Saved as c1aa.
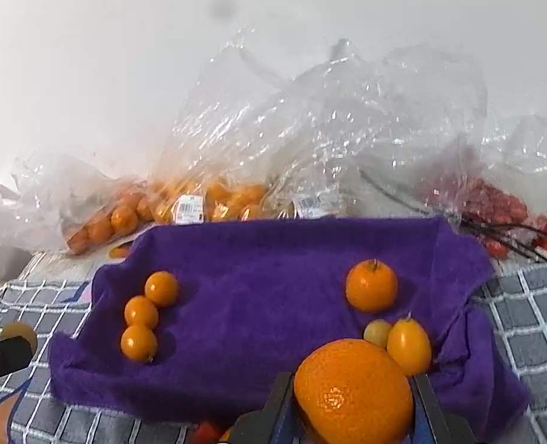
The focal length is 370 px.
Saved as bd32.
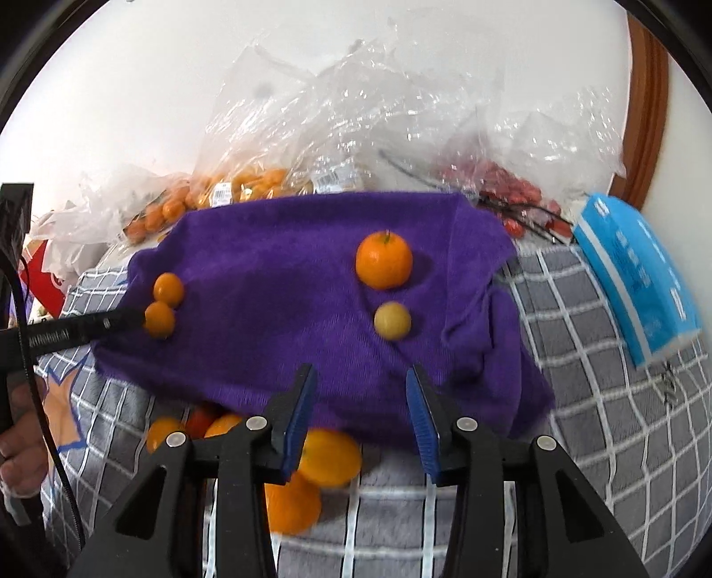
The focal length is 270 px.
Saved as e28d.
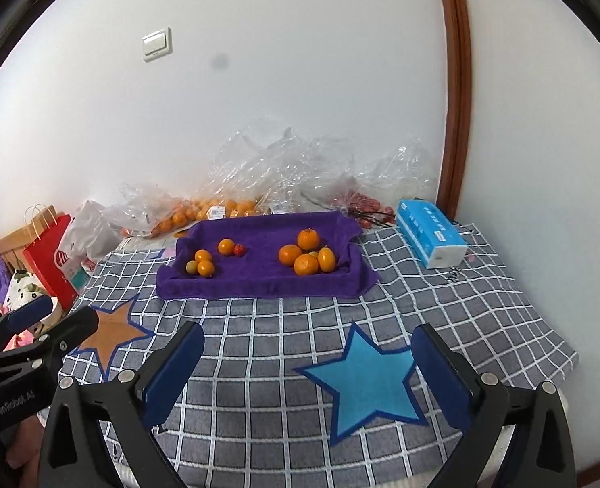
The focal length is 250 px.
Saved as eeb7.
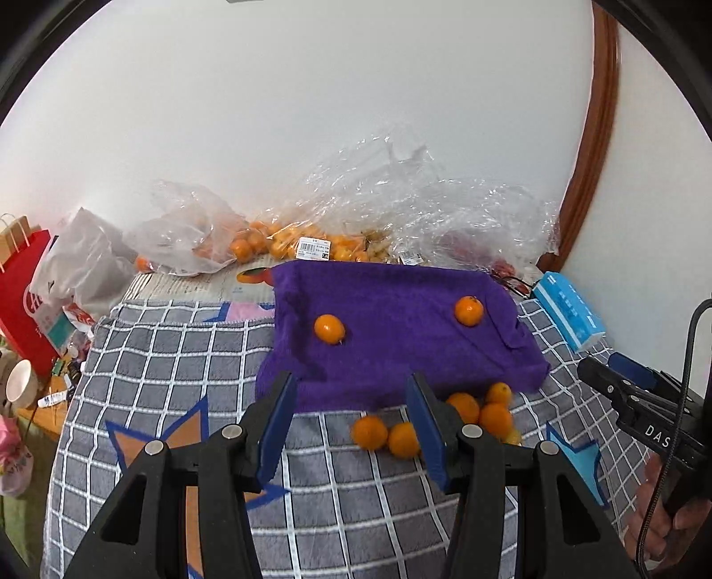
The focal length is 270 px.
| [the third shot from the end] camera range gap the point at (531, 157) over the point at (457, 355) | 102 millimeters |
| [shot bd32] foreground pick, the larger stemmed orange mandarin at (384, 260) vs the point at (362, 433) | the point at (362, 433) |
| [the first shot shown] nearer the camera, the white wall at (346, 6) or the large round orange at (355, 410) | the large round orange |
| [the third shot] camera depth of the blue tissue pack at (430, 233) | 400 millimeters |
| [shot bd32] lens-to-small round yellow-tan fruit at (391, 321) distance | 171 millimeters |
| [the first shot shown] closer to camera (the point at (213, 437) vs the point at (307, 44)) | the point at (213, 437) |
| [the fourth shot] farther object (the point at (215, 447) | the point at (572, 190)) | the point at (572, 190) |
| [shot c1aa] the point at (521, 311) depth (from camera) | 255 millimeters |
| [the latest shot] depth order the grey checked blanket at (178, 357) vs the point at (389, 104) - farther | the point at (389, 104) |
